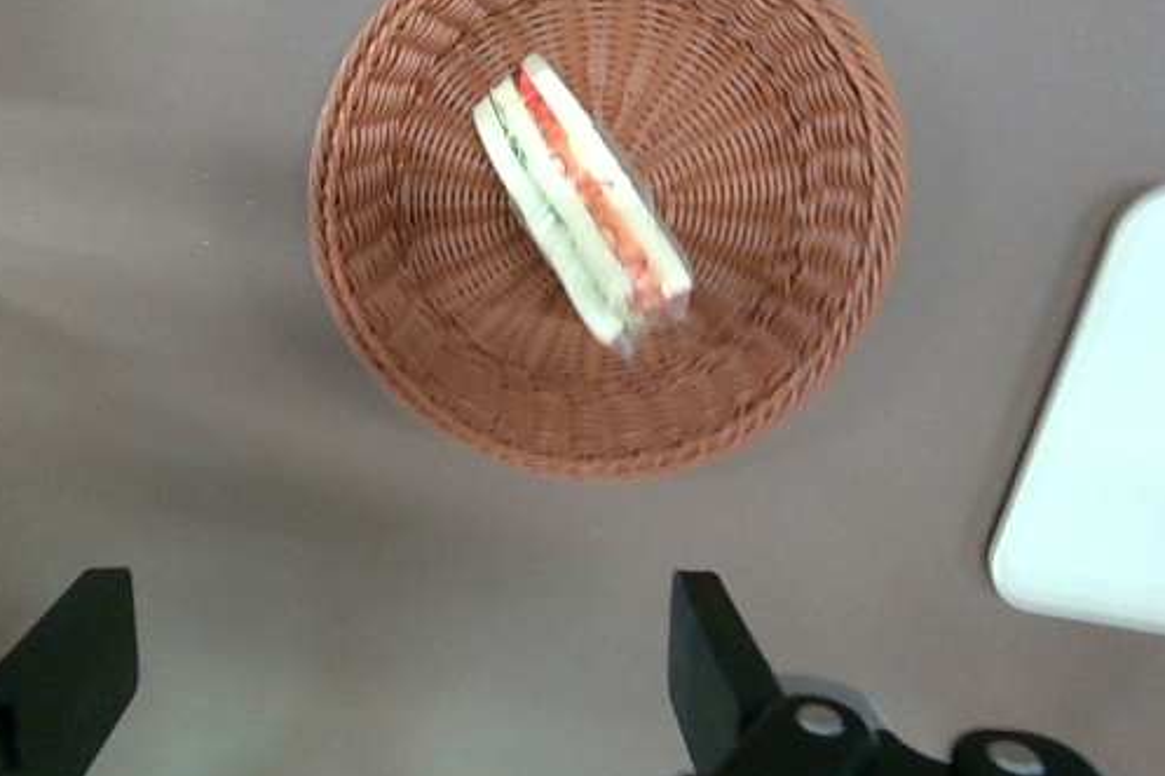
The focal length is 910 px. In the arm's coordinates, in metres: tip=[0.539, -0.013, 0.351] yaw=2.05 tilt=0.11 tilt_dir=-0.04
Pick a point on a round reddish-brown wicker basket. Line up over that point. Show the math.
Round reddish-brown wicker basket: pixel (730, 69)
Going straight down, the gripper lands at: (485, 224)
Error right in the picture ≈ 0.126 m
Error up in the picture ≈ 0.082 m
Picture right, in the arm's axes = (cos(yaw), sin(yaw)) = (cos(2.05), sin(2.05)) = (-0.461, 0.887)
Picture up, in the arm's axes = (-sin(yaw), cos(yaw)) = (-0.887, -0.461)
Move = error right * picture right + error up * picture up = 0.126 * (-0.461, 0.887) + 0.082 * (-0.887, -0.461) = (-0.131, 0.074) m
New position = tip + move = (0.539, -0.013) + (-0.131, 0.074) = (0.408, 0.061) m
Length of the move = sqrt((-0.131)^2 + 0.074^2) = 0.150 m
Lined up before the move (within 0.02 m)? 0.150 >= 0.02, so no
